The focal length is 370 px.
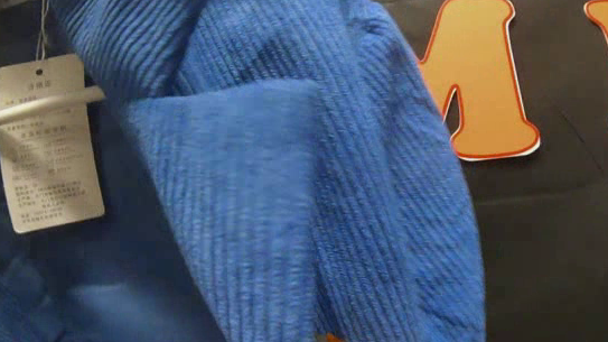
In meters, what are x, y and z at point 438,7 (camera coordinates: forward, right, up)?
(0.535, 0.233, 0.326)

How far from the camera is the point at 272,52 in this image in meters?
0.117

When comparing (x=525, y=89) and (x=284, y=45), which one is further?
(x=525, y=89)

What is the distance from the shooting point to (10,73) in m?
0.128

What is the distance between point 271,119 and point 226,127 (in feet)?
0.045

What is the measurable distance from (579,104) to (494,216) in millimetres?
269

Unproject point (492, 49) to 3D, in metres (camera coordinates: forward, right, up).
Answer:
(0.510, 0.313, 0.232)

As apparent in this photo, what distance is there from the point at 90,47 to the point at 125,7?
0.071 feet

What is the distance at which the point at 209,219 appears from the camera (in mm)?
100

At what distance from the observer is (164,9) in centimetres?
11.0

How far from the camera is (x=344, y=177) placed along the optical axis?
0.119 meters

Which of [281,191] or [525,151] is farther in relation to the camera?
[525,151]

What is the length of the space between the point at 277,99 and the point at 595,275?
0.680m

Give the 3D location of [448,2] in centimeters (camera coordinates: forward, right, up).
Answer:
(52.8, 25.1, 33.6)

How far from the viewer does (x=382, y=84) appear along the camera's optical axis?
134 mm

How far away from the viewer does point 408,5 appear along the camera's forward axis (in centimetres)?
55.2

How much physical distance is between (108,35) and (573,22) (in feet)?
2.282

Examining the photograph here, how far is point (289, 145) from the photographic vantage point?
10.5 centimetres

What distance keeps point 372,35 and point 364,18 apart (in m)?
0.011

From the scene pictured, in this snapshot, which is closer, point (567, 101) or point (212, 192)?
point (212, 192)

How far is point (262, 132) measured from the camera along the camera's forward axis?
10.5 cm
